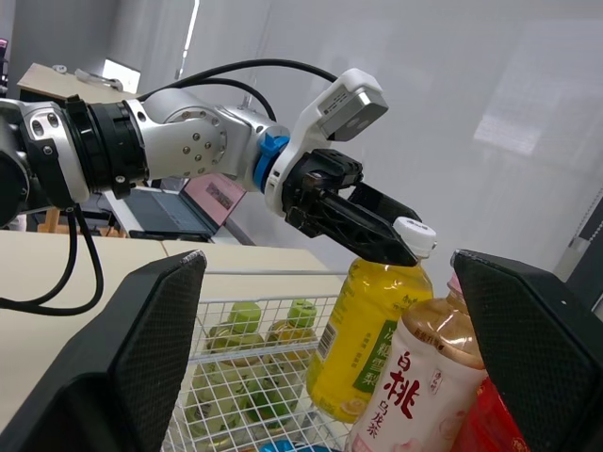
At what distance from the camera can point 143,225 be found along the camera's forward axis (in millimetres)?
1003

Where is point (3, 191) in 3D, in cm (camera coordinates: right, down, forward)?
(-17.7, -2.1, 21.4)

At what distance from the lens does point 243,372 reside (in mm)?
344

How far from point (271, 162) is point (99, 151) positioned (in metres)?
0.116

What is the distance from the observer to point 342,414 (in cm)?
26.1

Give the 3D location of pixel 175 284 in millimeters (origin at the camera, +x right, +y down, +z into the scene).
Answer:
(-28, 12, 79)

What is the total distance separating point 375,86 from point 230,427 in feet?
1.036

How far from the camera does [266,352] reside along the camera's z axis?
31.1 centimetres

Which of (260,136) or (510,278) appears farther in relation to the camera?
(260,136)

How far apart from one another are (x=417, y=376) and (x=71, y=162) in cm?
24.5

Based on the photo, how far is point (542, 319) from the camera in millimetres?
68

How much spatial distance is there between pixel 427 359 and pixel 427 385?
14mm

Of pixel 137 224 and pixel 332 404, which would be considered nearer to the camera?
pixel 332 404

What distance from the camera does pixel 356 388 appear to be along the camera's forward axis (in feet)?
0.827

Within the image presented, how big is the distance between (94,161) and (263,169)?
113 mm

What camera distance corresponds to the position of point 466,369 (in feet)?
0.596

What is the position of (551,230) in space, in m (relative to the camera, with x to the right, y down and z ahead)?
(0.447, 0.005, 0.658)

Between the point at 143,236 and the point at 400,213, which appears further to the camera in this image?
the point at 143,236

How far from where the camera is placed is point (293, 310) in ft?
1.285

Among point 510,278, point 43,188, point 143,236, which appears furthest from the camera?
point 143,236

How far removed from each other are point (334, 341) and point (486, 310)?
7.24 inches

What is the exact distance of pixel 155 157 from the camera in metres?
0.260

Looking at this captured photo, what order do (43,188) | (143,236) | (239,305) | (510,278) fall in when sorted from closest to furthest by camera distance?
(510,278), (43,188), (239,305), (143,236)
